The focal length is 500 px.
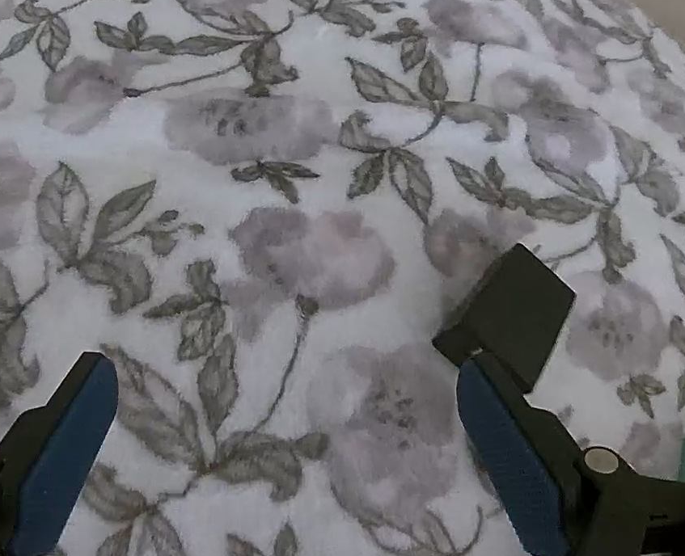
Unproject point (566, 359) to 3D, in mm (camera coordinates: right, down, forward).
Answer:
(106, 40, 215)

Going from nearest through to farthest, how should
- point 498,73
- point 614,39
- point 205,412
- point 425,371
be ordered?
point 205,412 < point 425,371 < point 498,73 < point 614,39

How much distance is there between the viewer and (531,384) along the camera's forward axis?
178 mm

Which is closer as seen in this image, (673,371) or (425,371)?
(425,371)

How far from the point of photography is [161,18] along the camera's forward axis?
22.8 centimetres

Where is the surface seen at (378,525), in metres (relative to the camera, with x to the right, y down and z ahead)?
(0.017, 0.098, 0.180)

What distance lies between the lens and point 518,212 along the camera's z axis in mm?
232

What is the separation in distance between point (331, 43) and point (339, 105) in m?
0.051

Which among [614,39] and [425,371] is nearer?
[425,371]

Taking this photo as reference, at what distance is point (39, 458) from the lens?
6.9cm

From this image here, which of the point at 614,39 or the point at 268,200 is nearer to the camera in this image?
the point at 268,200

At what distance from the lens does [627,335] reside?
0.739ft

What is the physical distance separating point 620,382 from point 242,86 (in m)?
0.239

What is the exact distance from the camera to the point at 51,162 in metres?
0.192

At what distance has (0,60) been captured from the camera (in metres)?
0.203

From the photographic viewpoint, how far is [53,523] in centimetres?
6.9

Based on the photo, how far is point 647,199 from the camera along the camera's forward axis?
253mm

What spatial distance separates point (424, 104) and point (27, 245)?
7.59 inches

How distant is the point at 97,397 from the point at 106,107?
15.5 cm

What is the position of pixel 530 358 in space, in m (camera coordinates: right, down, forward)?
(0.073, 0.032, 0.181)

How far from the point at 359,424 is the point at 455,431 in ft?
0.135

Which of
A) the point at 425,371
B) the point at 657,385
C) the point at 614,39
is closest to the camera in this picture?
the point at 425,371

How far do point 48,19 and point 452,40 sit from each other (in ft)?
0.768
